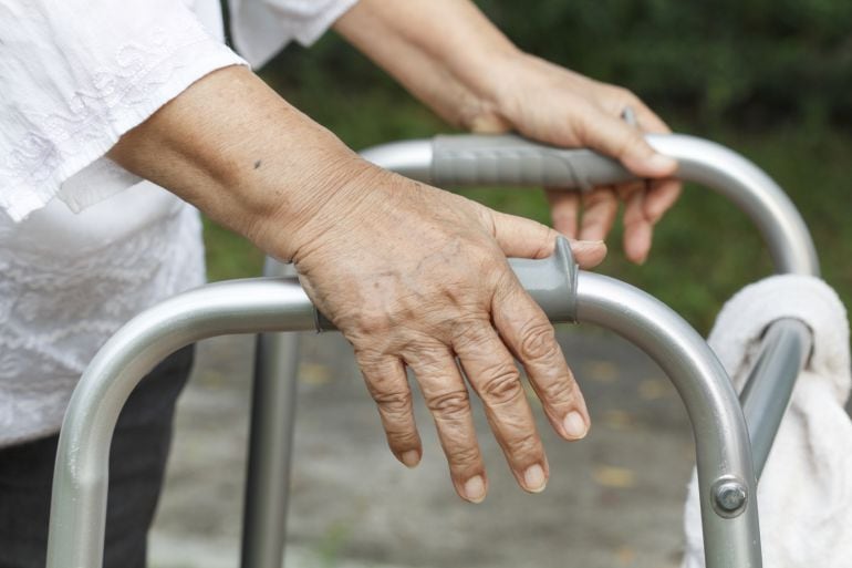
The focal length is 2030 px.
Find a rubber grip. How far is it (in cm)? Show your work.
Position in the image: (536, 284)
Opposite edges: (317, 321), (575, 277)
Apparent span = √((575 − 317)² + (321 − 277)²) = 262 px
Actual span ≈ 12.5 cm
Distance = focal length × actual span / apparent span = 2030 × 12.5 / 262 = 96.9 cm
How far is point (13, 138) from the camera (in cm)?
97.6
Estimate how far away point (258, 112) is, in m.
0.968
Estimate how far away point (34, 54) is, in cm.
96.4
